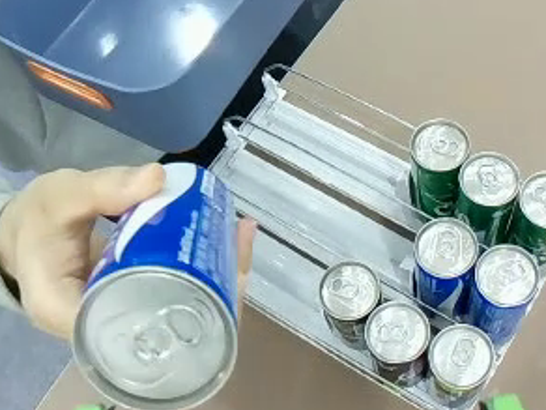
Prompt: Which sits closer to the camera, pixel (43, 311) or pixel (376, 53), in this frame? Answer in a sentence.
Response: Pixel (43, 311) is closer.

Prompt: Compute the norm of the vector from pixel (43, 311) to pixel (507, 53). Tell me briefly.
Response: Roughly 62 centimetres.

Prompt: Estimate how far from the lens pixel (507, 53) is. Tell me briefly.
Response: About 75 centimetres from the camera.

